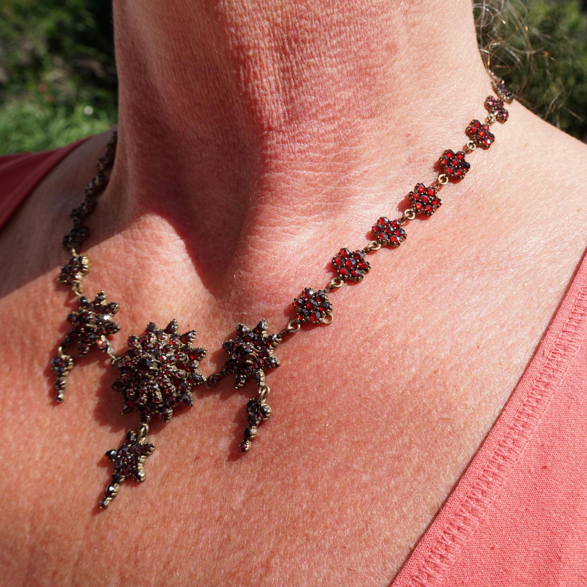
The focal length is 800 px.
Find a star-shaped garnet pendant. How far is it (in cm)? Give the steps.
Position in the image: (159, 372)
Edge pixels: (126, 412), (189, 330)
Size in pixels = sqrt((189 - 126)**2 + (412 - 330)**2) = 103 px
Real size ~ 3.0 cm
Depth = focal length * real size / size in pixels = 800 * 3.0 / 103 = 23.3 cm
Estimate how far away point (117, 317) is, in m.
0.247
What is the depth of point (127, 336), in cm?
24.3
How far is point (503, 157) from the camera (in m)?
0.236
